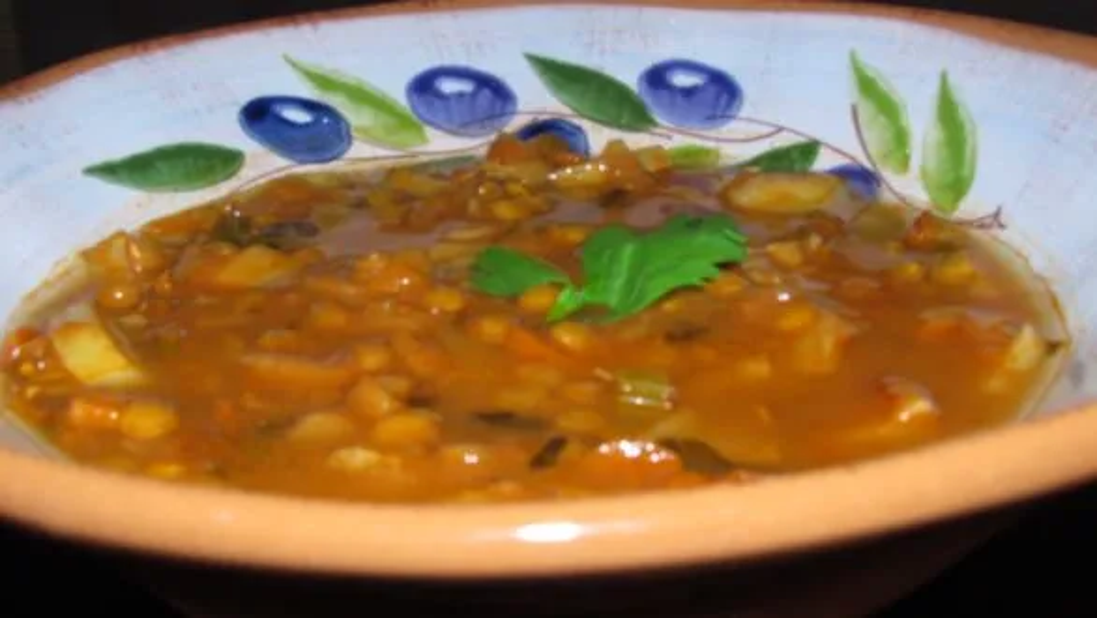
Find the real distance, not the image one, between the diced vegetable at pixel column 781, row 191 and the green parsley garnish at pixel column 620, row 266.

4.4 cm

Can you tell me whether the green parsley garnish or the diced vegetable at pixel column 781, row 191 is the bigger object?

the green parsley garnish

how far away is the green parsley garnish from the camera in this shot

36.0 cm

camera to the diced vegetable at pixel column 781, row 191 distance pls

39.4 cm

